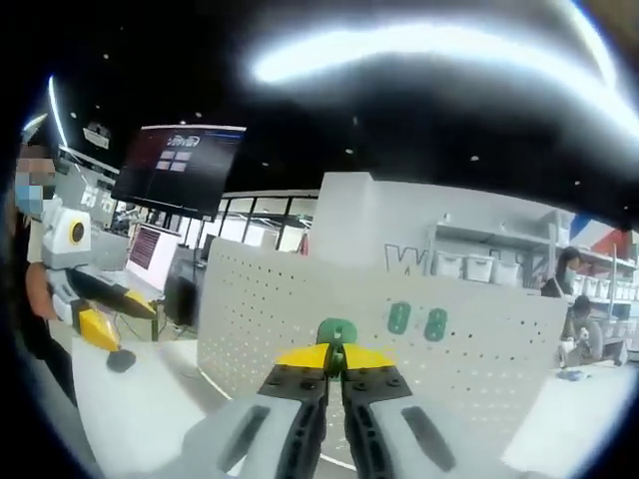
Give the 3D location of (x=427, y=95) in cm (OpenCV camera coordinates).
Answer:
(88.7, -136.9, 142.8)

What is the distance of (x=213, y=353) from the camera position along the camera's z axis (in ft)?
1.296

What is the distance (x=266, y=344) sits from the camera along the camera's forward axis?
336mm

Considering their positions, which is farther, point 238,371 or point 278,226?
point 278,226

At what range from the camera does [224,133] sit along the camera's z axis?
1.985ft

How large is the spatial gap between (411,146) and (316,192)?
2138 millimetres

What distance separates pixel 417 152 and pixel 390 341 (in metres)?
2.524

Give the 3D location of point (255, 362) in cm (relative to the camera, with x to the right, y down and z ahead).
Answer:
(-14.5, 22.6, 33.9)

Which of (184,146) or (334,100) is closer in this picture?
(184,146)

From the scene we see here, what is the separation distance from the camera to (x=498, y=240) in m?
1.873

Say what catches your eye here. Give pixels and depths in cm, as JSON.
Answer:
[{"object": "green hook", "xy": [336, 329], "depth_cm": 13.4}]

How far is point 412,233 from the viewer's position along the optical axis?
8.621 ft

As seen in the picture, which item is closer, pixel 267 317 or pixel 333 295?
pixel 333 295

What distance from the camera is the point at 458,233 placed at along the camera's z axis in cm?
201.5

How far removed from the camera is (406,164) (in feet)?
8.197

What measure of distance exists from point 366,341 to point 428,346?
0.086 meters

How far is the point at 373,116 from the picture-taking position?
1907 mm

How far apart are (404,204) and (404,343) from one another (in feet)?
9.058
